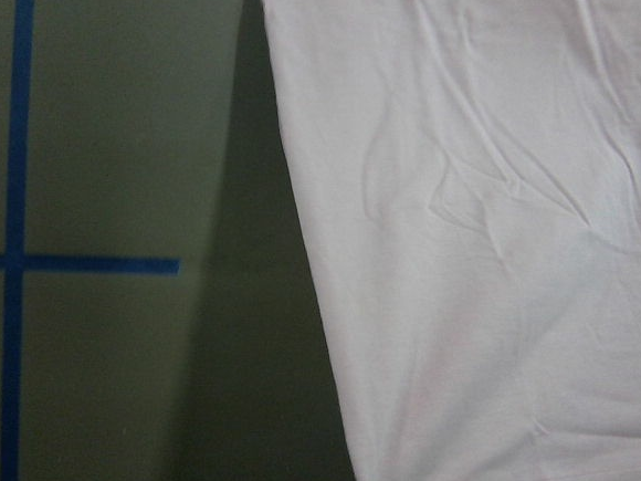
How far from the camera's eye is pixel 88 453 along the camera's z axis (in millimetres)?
280

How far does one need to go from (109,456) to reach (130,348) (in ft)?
0.20

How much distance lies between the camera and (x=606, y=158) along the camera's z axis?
0.31 metres

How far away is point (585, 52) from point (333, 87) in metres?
0.16

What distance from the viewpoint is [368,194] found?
0.28 meters

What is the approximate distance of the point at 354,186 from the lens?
0.28m

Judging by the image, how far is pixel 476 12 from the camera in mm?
303

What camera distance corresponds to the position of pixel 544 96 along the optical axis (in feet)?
1.00

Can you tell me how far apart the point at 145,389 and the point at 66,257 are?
0.08 metres

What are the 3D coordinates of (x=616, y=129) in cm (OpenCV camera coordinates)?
(18.1, -6.8, 31.2)

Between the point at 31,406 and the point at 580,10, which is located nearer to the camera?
the point at 31,406

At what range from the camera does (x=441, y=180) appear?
0.944 feet

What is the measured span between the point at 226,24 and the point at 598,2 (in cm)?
22.8

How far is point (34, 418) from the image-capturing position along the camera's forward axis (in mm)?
277

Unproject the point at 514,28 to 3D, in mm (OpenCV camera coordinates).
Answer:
(116, -127, 306)

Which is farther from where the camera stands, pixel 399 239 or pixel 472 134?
pixel 472 134

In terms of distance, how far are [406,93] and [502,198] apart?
8.1cm

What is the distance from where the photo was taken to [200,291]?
0.29 meters

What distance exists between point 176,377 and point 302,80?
0.587 ft

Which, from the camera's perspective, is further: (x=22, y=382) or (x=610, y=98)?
(x=610, y=98)

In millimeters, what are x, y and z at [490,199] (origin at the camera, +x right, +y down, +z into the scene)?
(97, -23, 292)
